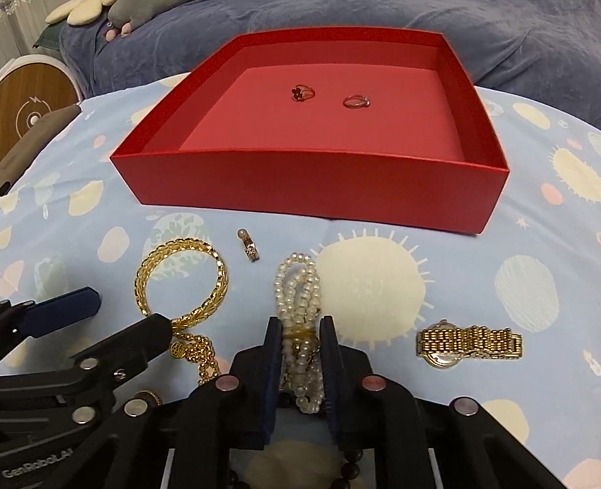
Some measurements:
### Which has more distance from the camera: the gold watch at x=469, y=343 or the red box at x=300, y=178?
red box

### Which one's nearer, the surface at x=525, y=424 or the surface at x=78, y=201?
surface at x=525, y=424

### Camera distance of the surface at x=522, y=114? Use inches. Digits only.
9.0

